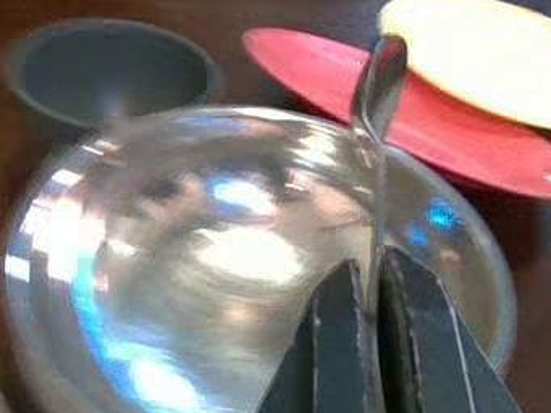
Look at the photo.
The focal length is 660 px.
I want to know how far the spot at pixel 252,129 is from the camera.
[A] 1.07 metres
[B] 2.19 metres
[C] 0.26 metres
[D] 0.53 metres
[C]
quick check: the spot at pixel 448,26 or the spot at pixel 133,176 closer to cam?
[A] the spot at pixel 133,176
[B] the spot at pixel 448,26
[A]
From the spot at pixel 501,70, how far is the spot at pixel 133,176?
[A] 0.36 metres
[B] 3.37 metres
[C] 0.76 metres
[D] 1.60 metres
[A]
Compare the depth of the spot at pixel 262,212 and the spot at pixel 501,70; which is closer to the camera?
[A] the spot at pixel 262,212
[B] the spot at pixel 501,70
[A]
